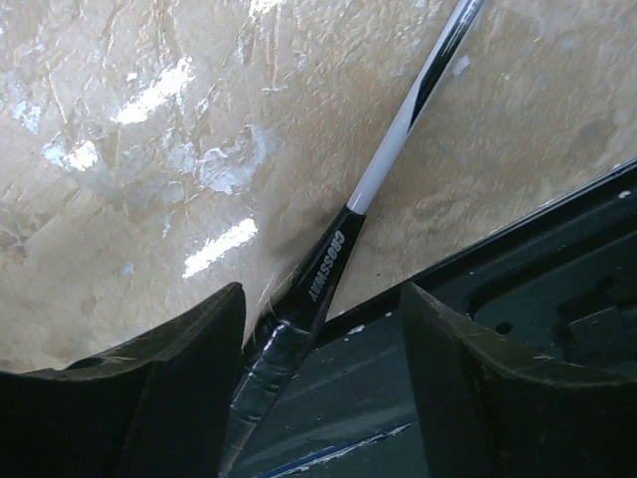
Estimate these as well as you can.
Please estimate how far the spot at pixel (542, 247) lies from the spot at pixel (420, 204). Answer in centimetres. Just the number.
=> 5.1
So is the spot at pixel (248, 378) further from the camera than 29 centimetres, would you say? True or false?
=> false
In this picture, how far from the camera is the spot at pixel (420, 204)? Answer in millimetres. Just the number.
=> 150
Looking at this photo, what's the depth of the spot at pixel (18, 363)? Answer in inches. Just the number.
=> 8.0
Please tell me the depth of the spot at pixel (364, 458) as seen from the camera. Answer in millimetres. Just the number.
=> 206
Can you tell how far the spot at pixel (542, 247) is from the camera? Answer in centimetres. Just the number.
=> 15.1
